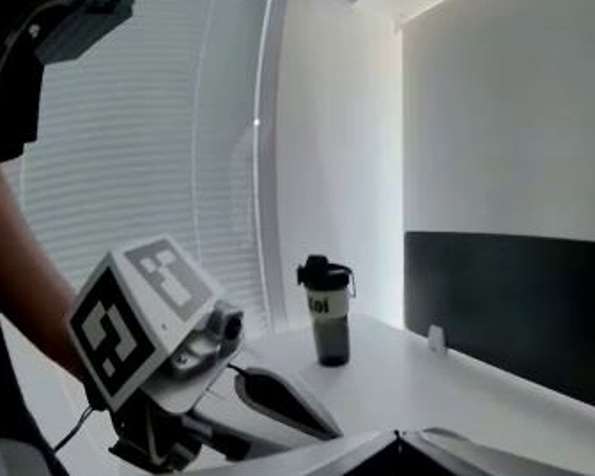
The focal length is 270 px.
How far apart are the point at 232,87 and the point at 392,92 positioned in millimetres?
487

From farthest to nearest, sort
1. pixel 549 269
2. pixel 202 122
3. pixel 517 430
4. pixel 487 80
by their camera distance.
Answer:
pixel 202 122, pixel 487 80, pixel 549 269, pixel 517 430

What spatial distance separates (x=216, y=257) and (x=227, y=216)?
0.344ft

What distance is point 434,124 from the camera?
0.695 meters

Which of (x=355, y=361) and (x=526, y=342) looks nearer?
(x=526, y=342)

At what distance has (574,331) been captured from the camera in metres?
0.212

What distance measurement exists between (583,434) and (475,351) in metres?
0.237

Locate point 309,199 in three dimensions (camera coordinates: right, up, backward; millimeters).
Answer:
(30, 108, -771)

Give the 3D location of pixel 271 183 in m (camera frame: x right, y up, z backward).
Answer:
(-0.069, 0.143, -0.744)

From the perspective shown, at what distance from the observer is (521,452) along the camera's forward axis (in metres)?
0.169

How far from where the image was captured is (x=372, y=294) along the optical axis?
0.834m

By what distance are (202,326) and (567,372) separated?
1.480 feet

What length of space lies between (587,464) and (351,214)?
0.781m

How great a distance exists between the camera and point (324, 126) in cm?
78.1

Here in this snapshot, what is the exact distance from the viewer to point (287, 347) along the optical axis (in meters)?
0.607

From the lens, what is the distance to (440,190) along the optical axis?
0.677 m

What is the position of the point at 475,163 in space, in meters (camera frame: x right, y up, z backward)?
(0.420, 0.208, -0.569)

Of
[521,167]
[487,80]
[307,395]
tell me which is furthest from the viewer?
[487,80]

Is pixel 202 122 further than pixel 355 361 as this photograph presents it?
Yes

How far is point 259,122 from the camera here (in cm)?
74.2

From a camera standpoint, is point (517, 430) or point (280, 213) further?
point (280, 213)

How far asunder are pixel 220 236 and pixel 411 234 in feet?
1.547

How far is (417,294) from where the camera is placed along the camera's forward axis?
0.523m
